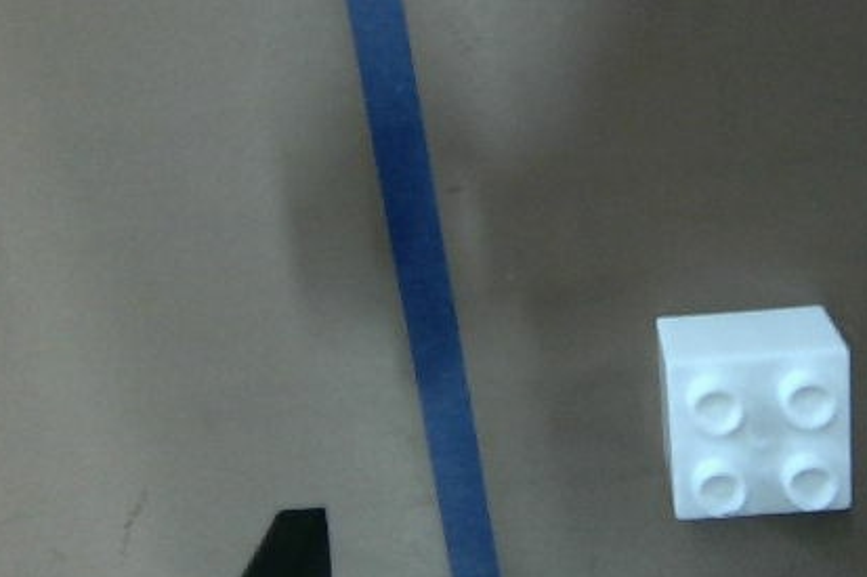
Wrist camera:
| width across the block | 32 mm |
| measured depth of the block | 167 mm |
